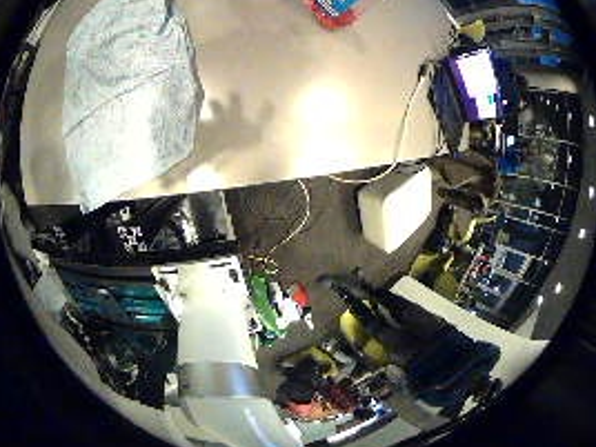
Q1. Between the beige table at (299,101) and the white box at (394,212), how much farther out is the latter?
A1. ~832 mm

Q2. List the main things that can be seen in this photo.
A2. A beige table, a light grey cloth, a red and blue item, a white cable, a white box-like object, a lit screen and a dark floor with clutter.

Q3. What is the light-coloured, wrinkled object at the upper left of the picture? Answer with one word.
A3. Cloth

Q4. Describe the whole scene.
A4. A wide-angle fisheye view looks down on a beige table with a wrinkled pale grey cloth on its left side and a red and blue item at the far edge. Beyond the table is a cluttered room with a dark floor, a white box-like object, a lit screen and assorted equipment. A bright glare and a shadow fall on the tabletop.

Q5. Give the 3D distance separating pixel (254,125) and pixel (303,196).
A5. ~914 mm

